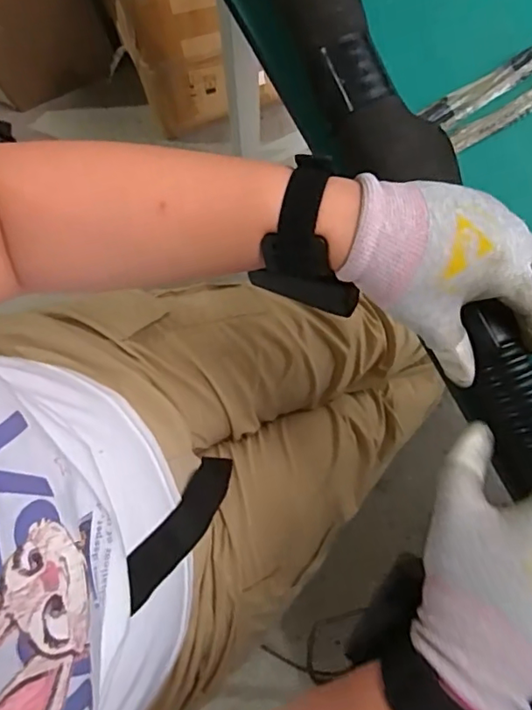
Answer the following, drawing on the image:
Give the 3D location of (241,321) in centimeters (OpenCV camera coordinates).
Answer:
(-2.9, -4.2, 62.2)

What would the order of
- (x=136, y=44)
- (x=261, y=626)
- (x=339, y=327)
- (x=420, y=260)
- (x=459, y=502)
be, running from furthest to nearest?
(x=136, y=44) > (x=339, y=327) > (x=261, y=626) > (x=459, y=502) > (x=420, y=260)

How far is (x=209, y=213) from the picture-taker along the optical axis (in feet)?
0.95

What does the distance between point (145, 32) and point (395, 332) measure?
0.62 m

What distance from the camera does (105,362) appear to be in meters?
0.53

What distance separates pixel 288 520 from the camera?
607mm

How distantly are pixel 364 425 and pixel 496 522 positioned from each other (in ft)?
1.51

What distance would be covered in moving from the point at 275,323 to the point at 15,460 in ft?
1.27

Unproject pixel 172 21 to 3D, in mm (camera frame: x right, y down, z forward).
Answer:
(-147, -528, 813)

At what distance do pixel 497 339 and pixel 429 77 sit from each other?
22.2 centimetres

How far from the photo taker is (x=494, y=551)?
0.972 ft

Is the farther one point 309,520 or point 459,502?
point 309,520

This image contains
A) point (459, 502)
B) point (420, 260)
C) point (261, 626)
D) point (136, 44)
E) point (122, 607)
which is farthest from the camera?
point (136, 44)

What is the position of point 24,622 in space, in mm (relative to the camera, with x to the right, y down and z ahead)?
(-114, 124, 275)

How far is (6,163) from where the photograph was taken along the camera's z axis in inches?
11.83

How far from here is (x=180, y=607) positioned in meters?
0.44

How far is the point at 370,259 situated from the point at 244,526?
1.199 feet

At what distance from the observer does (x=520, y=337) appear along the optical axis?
32.9cm

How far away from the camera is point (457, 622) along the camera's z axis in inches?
11.52

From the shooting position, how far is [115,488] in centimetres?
41.5

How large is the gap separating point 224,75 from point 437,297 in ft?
2.69

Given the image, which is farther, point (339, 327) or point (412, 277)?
point (339, 327)

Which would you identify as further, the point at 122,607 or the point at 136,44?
the point at 136,44
